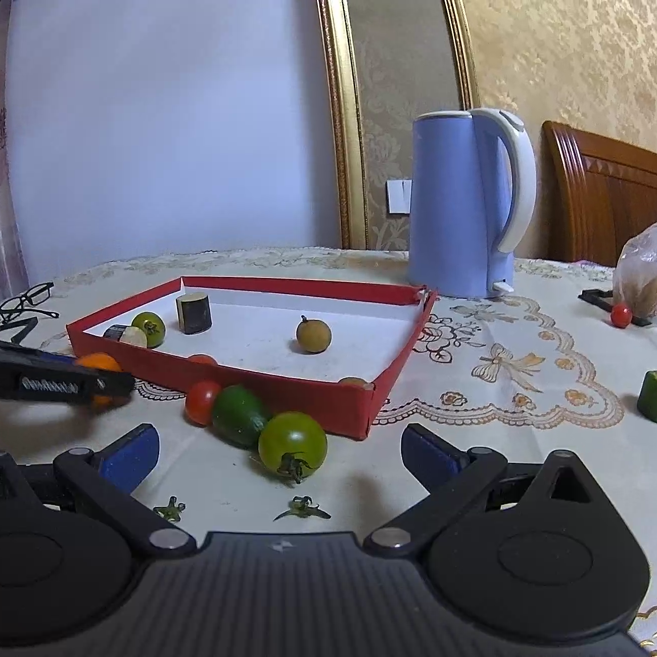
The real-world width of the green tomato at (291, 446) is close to 3.3 cm.
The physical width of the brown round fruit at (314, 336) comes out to 2.9 cm.
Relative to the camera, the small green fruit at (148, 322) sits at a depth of 33.6 cm.
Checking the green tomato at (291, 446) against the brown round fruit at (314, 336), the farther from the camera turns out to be the brown round fruit.
